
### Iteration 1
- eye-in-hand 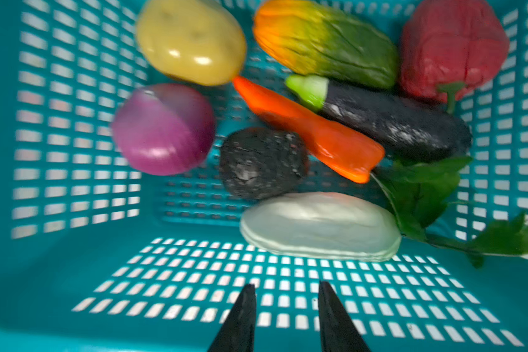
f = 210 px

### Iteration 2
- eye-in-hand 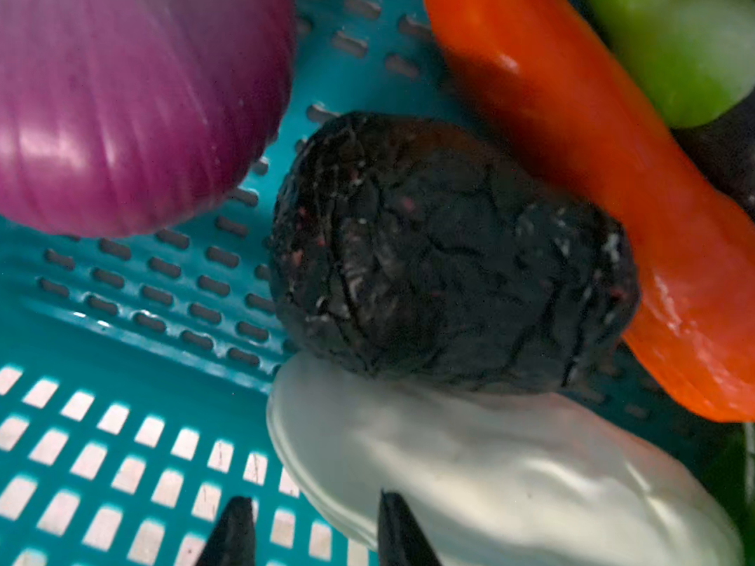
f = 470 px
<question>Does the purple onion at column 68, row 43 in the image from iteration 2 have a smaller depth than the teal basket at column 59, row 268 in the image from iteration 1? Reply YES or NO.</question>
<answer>YES.</answer>
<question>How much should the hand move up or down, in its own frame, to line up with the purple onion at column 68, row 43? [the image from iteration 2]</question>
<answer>8.2cm up.</answer>
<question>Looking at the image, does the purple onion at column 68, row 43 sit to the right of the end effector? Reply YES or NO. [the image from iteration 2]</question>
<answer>NO.</answer>
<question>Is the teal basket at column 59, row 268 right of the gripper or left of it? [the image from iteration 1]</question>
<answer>Left.</answer>
